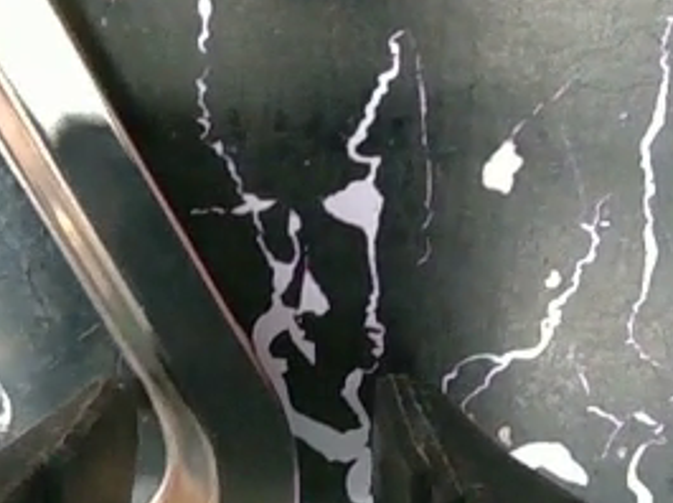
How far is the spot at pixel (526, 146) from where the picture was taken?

Approximately 140 mm.

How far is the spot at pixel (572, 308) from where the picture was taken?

Approximately 147 mm.

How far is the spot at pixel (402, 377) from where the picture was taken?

Approximately 142 mm.

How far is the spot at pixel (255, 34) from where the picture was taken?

Approximately 136 mm.

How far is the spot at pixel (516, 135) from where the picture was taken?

Approximately 140 mm.

